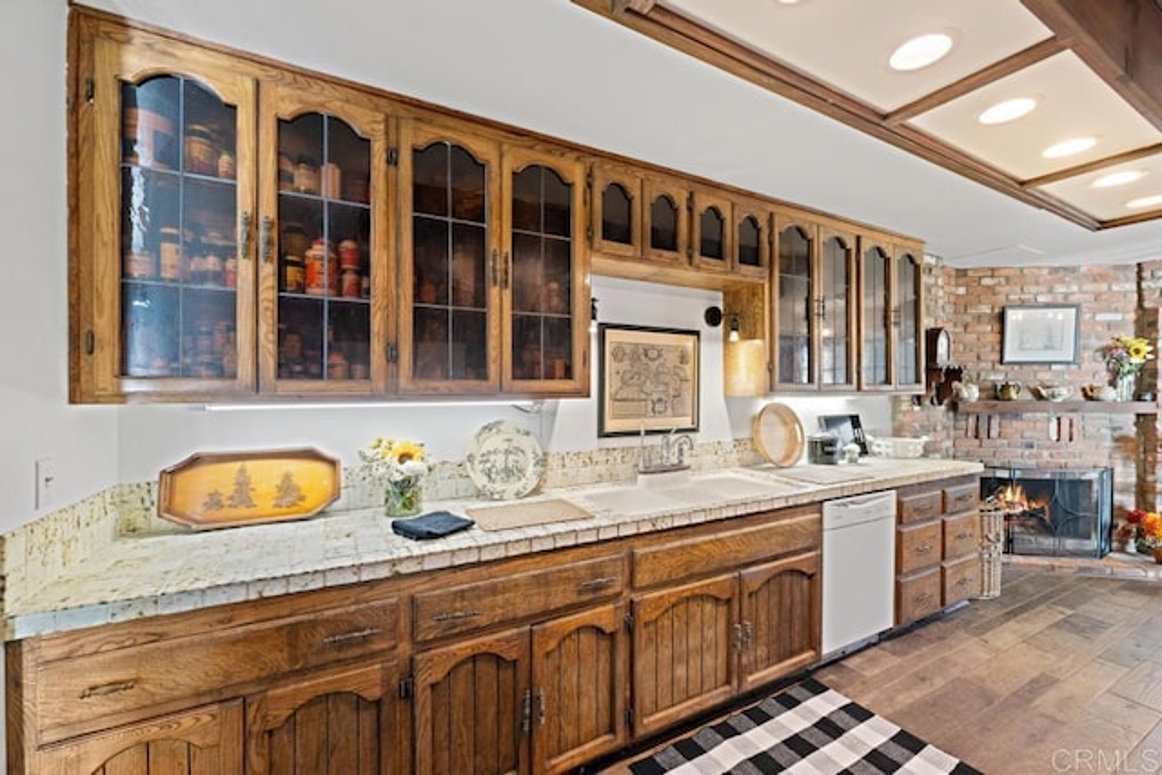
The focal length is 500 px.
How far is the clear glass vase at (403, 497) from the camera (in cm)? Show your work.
Edges: (403, 477), (403, 517)
Actual size ≈ 15.2 cm
Apparent size = 517 − 477 = 40 px
Depth = focal length × actual size ÷ apparent size = 500 × 15.2 ÷ 40 = 190.0 cm
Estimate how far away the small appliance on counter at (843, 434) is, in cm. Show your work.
Edges: (819, 430), (864, 430)
Actual size ≈ 31.7 cm
Apparent size = 864 − 819 = 45 px
Depth = focal length × actual size ÷ apparent size = 500 × 31.7 ÷ 45 = 352.2 cm
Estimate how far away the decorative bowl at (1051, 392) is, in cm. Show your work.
Edges: (1032, 391), (1070, 393)
Actual size ≈ 31.9 cm
Apparent size = √((1070 − 1032)² + (393 − 391)²) = 38 px
Depth = focal length × actual size ÷ apparent size = 500 × 31.9 ÷ 38 = 419.7 cm
